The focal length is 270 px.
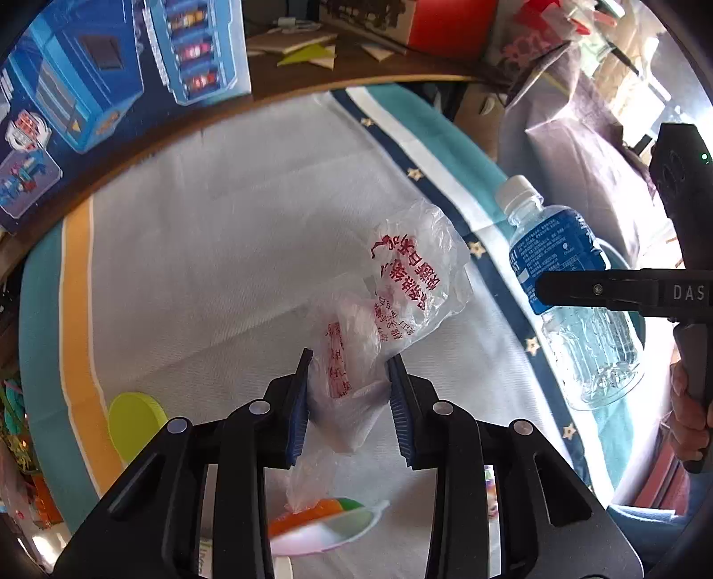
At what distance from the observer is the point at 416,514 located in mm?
127

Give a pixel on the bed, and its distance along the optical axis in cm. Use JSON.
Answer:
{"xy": [201, 232], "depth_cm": 19.1}

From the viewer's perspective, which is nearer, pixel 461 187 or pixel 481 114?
pixel 461 187

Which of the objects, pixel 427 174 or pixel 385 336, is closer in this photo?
pixel 385 336

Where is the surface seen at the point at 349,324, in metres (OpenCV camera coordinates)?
(0.000, 0.013, 0.099)

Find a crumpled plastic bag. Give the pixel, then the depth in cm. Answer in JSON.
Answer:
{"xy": [401, 285], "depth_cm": 10.4}

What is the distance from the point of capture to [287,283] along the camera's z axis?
180 mm

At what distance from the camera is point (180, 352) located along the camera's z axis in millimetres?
156

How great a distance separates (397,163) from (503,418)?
0.759 ft

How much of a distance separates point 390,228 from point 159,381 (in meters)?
0.17

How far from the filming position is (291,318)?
0.563ft

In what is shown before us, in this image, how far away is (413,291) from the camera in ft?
0.34

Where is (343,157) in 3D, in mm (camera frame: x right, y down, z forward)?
(-4, -121, 230)

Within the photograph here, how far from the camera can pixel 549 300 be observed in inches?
4.64

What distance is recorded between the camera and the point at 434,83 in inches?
15.61

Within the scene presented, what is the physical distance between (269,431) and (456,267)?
0.323 ft

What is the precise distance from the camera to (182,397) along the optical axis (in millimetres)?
145

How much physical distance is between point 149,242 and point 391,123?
0.885 ft

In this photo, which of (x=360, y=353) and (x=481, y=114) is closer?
(x=360, y=353)
